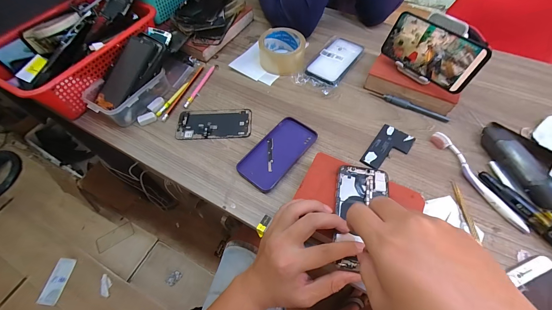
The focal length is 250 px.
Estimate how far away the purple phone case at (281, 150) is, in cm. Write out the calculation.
Edges: (249, 182), (305, 125)
Real size parallel to the image plane: about 13.8 cm
Size in pixels = sqrt((305 - 249)^2 + (182 - 125)^2) = 80 px
Depth = focal length * real size / size in pixels = 250 * 13.8 / 80 = 43.1 cm
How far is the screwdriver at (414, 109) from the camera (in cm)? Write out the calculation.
Edges: (371, 93), (449, 119)
Real size parallel to the image plane: about 15.6 cm
Size in pixels = sqrt((449 - 371)^2 + (119 - 93)^2) = 82 px
Depth = focal length * real size / size in pixels = 250 * 15.6 / 82 = 47.6 cm
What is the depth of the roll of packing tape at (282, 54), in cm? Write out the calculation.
Edges: (282, 27), (282, 76)
Real size parallel to the image plane: about 10.5 cm
Size in pixels = 76 - 27 = 49 px
Depth = focal length * real size / size in pixels = 250 * 10.5 / 49 = 53.6 cm
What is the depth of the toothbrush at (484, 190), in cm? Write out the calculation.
Edges: (433, 133), (525, 233)
Real size parallel to the image plane: about 20.9 cm
Size in pixels = sqrt((525 - 433)^2 + (233 - 133)^2) = 136 px
Depth = focal length * real size / size in pixels = 250 * 20.9 / 136 = 38.4 cm
